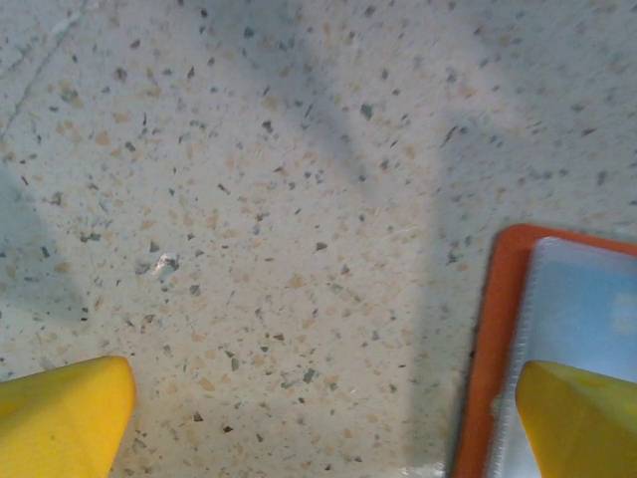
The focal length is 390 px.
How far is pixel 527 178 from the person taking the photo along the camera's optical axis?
0.112 metres

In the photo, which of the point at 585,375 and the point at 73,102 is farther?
the point at 73,102

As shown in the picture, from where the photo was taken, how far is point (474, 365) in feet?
0.356

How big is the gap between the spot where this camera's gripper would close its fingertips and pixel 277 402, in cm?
1.9

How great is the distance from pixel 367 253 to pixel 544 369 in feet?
0.162

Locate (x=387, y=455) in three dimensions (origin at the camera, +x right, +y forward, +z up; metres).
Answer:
(0.019, 0.106, -0.060)

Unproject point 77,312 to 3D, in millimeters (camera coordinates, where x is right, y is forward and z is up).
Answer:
(-63, 100, -19)

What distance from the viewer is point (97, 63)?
0.102 metres

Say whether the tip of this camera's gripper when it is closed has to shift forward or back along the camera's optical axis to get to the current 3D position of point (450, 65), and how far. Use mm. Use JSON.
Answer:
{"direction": "forward", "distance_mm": 18}

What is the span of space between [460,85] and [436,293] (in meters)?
0.060

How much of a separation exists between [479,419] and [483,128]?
0.083 meters

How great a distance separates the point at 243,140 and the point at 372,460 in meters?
0.094

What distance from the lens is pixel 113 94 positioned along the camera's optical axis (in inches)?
4.03

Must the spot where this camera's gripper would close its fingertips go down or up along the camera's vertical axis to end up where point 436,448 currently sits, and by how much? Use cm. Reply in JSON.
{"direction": "down", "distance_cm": 2.5}

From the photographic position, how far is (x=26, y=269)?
9.9 cm

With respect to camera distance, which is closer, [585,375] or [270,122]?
[585,375]

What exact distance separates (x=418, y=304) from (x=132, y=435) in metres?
0.084

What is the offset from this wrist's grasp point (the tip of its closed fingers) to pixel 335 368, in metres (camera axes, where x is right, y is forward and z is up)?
(0.003, 0.013, -0.001)

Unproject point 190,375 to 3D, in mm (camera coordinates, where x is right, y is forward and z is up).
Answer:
(-34, 102, -36)

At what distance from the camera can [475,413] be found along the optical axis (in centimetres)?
10.8

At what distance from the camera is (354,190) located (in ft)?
0.353

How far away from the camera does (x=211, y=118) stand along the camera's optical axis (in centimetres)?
10.5

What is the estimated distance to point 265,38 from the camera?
107 mm

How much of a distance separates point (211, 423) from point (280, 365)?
0.024m

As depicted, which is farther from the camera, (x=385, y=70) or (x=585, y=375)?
(x=385, y=70)
